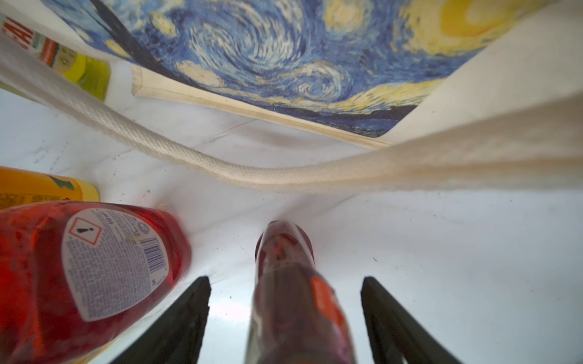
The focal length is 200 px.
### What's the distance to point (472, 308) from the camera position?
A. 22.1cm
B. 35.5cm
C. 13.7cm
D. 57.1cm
A

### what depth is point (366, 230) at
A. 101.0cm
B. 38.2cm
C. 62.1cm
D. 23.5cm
D

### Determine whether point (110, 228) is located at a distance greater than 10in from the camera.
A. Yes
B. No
B

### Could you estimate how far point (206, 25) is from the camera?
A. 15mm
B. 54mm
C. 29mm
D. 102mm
D

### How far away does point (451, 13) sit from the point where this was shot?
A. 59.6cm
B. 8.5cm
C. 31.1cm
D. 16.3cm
B

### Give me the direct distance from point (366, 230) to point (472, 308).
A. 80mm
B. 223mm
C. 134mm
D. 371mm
C

